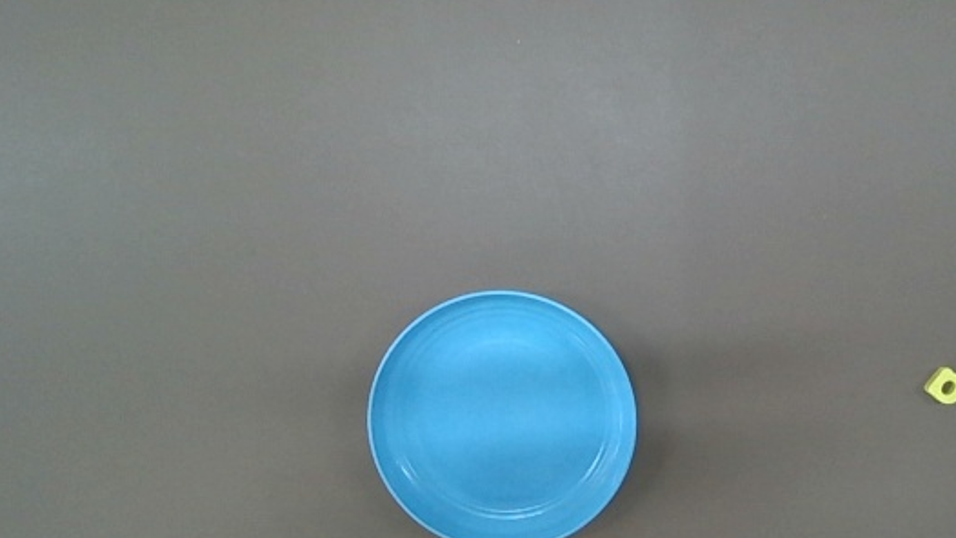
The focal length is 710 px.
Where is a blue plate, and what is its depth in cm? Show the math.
Pixel: (500, 420)
Endpoints: (368, 421), (635, 421)
Size in pixels = 635 - 368 = 267 px
Physical size ≈ 19.7 cm
Distance = focal length · physical size / size in pixels = 710 · 19.7 / 267 = 52.4 cm
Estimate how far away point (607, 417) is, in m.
0.533
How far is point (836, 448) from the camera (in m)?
0.544
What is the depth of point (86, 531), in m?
0.554
